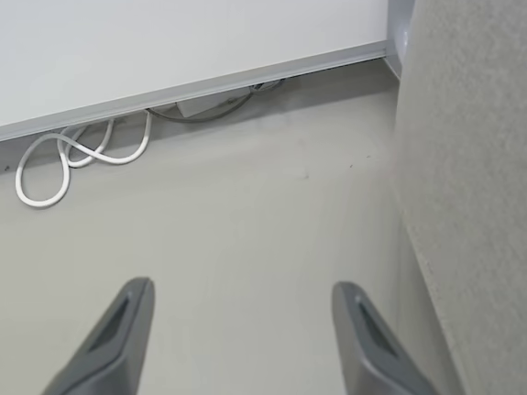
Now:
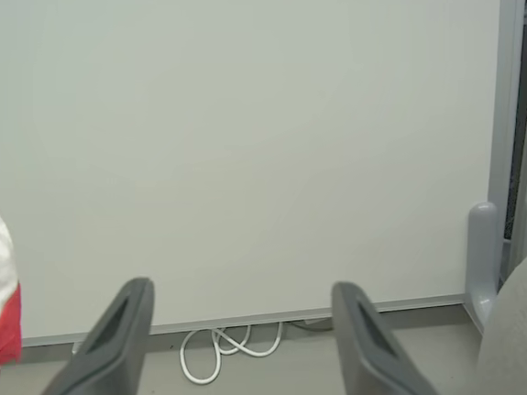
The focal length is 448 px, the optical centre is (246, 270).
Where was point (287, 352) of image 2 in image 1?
[158, 155]
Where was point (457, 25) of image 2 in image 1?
out of view
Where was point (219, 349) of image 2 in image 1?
[68, 162]
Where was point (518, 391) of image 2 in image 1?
[475, 73]
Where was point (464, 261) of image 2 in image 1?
out of view
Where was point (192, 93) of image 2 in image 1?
out of view
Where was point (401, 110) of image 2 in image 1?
out of view
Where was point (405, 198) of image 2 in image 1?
out of view
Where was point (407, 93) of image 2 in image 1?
out of view
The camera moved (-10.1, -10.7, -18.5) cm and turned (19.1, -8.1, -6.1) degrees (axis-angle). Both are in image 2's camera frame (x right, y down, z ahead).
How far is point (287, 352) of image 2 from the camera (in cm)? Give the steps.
Match in image 1: (158, 155)
Lens distortion: small
Corrected for the turn = (158, 155) rotated by (-19.1, 8.1, 6.1) degrees = (229, 302)
Parallax in x = 229 - 287 = -58 px
Pixels from centre = 229 - 246 = -17 px
Depth = (focal length * move right - pixels from centre * move ahead) / parallax = (448 * (-10.1) - (-17) * (-18.5)) / (-58) = (-4524.8 - 314.5) / (-58) = -4839.3 / (-58) = 83.4 cm
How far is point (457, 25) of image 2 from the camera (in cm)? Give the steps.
Match in image 1: out of view, so can't triangulate
Depth: about 54.7 cm
